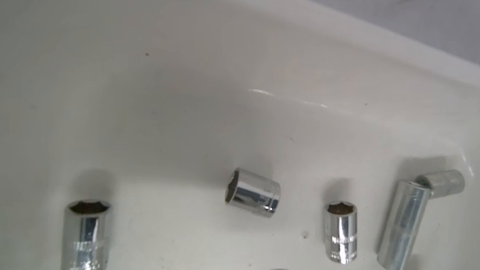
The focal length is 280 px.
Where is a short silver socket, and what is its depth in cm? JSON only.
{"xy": [253, 192], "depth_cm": 12.1}
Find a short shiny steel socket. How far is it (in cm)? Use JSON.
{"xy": [87, 214], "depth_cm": 10.2}
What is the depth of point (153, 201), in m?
0.119
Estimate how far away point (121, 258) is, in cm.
12.0
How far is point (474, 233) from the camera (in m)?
0.176
